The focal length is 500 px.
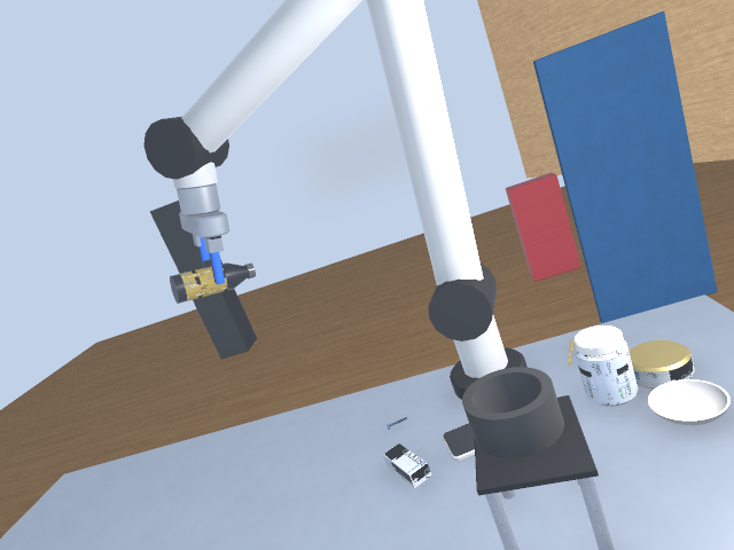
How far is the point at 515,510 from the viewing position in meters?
0.600

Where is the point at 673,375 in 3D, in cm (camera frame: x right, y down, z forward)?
(42.3, 13.8, 69.3)

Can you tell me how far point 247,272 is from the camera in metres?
0.995

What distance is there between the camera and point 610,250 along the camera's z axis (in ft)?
7.113

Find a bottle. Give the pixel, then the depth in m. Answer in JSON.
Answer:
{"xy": [207, 283], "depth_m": 0.941}

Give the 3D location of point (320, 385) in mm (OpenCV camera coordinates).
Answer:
(-252, 601, 2725)

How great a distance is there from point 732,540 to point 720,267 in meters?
2.334

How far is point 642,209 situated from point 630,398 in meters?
1.672

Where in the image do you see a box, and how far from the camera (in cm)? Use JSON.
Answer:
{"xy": [407, 465], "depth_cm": 71.2}

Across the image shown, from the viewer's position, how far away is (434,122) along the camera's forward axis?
2.363ft

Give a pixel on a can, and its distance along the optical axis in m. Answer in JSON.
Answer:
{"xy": [661, 362], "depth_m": 0.707}

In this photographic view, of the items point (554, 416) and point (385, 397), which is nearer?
point (554, 416)

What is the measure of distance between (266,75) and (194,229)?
301 millimetres

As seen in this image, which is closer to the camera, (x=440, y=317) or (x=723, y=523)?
(x=723, y=523)

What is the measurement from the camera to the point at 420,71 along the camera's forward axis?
70.0cm

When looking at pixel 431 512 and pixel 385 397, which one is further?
pixel 385 397

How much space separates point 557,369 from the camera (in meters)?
0.845

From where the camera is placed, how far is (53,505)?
40.64 inches

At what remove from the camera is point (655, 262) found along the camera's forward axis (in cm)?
216.6

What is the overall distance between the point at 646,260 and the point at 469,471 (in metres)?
1.850
